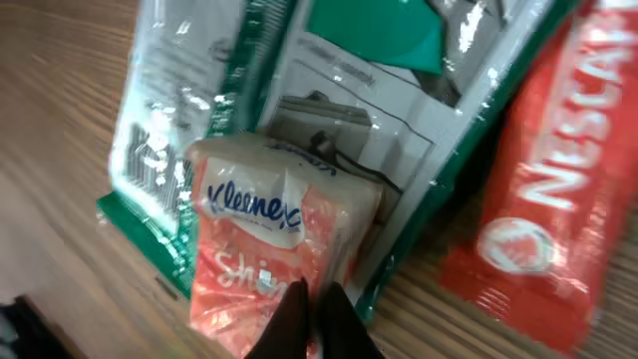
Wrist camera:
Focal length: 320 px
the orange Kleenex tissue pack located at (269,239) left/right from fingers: left 1.2 centimeters
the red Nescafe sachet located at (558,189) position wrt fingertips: right 5.3 centimeters, up 4.0 centimeters and back 0.9 centimeters
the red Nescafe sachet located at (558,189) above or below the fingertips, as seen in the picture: above
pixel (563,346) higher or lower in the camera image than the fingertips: lower
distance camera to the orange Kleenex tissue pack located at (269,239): 8.8 centimeters
